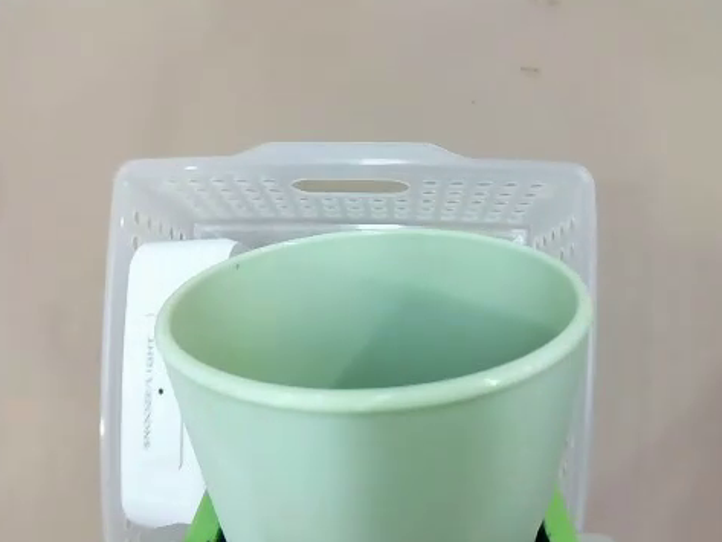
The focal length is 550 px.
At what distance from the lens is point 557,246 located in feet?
0.802

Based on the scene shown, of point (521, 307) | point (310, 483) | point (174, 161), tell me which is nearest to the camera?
point (310, 483)

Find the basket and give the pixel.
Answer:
(350,180)

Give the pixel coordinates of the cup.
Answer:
(373, 394)

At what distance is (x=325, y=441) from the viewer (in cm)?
6.8

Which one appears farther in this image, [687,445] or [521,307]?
[687,445]

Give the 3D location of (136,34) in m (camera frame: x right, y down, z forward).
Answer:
(-0.153, -0.166, 0.335)

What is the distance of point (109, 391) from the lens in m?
0.224

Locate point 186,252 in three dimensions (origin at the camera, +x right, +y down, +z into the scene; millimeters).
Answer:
(-77, -9, 235)

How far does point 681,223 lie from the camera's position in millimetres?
296

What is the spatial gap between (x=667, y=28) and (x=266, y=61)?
0.895 ft

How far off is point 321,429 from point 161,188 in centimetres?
21.3

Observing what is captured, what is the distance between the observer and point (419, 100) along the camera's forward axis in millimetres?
315

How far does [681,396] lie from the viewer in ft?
0.920

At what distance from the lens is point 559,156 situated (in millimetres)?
305

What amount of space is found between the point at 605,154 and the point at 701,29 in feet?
0.469

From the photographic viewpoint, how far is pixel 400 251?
130 millimetres

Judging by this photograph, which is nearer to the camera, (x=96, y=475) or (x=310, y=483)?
(x=310, y=483)

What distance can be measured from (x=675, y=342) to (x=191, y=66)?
1.124ft
